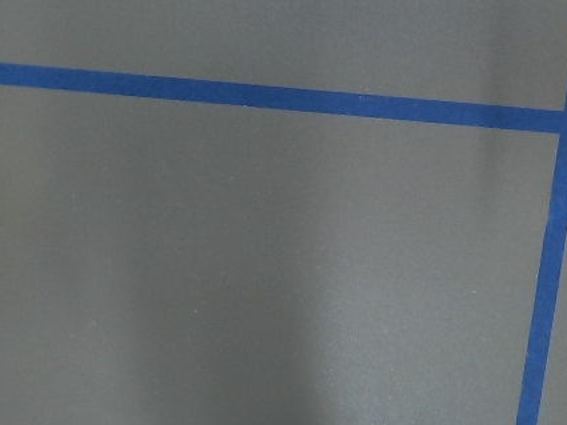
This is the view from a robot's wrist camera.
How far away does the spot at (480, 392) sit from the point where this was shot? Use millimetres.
~294 mm
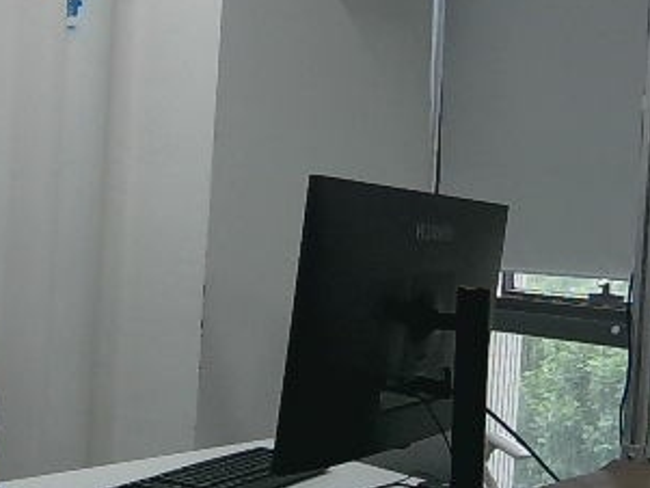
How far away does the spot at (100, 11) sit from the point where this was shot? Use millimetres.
~2539 mm
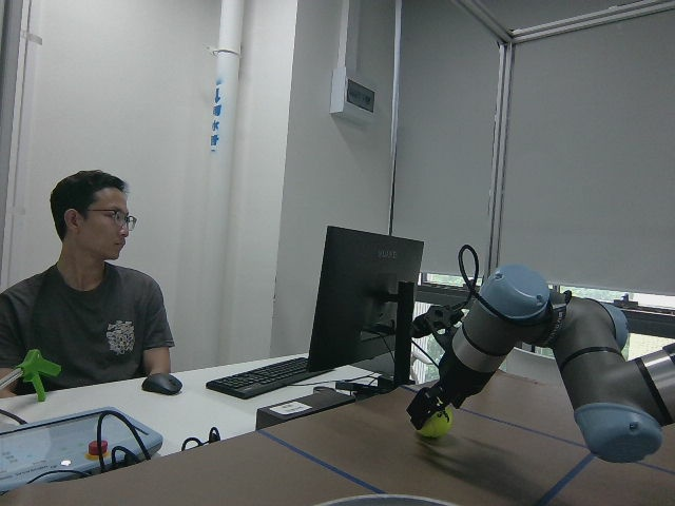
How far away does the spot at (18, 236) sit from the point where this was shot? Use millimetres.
~2014 mm
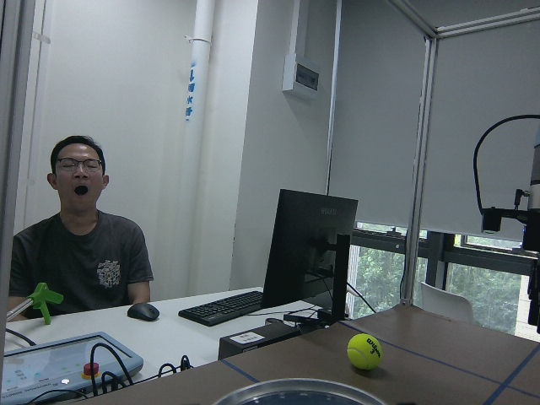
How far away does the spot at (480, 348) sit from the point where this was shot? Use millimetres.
~965 mm
